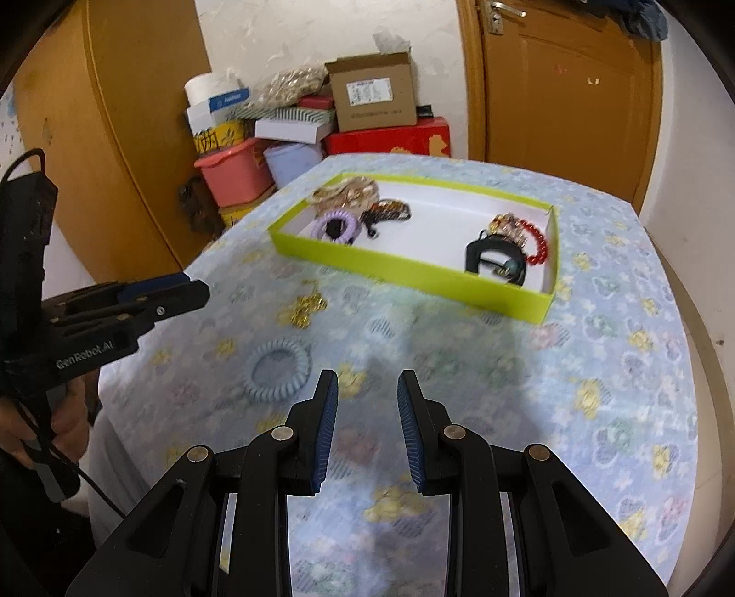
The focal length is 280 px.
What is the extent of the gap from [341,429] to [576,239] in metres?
0.308

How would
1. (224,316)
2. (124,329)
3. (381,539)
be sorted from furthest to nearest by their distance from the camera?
(224,316), (381,539), (124,329)

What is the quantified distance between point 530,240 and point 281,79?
0.795 meters

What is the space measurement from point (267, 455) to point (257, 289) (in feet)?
0.748

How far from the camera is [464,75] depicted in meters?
0.671

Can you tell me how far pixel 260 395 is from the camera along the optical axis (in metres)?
0.183

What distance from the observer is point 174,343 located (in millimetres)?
235

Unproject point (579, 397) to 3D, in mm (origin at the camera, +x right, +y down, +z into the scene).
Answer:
(144, 61, 144)

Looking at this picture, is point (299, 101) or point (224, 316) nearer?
point (224, 316)

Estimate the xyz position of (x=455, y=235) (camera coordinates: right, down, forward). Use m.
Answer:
(0.092, -0.074, 0.274)

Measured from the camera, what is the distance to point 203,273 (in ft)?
1.009

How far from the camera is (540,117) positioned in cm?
68.3

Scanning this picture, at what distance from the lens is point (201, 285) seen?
0.518ft

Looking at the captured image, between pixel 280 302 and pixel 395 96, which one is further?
pixel 395 96

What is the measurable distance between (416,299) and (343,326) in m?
0.063

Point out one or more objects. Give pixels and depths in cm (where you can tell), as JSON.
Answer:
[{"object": "gold chain", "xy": [305, 308]}, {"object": "pale blue coil tie", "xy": [277, 368]}, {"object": "lime-green tray", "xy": [414, 271], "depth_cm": 21.6}]

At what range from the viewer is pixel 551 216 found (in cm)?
24.0

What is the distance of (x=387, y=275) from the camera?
0.236m
